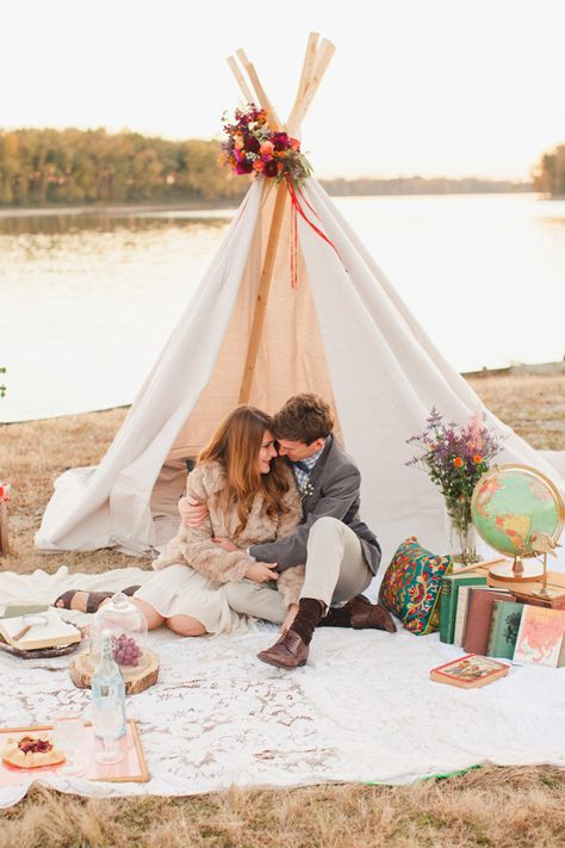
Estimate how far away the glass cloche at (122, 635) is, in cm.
414.1
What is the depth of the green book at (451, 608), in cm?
459.4
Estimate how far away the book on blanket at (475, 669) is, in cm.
422.7
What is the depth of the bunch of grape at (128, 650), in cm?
410.5
